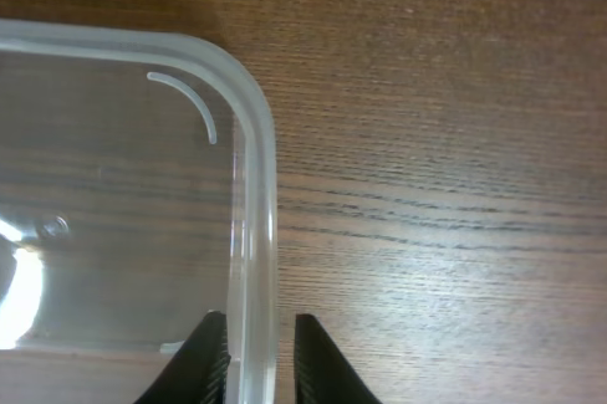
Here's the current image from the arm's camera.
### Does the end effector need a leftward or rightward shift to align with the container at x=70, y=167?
left

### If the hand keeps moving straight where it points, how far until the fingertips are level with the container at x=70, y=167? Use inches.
3.8

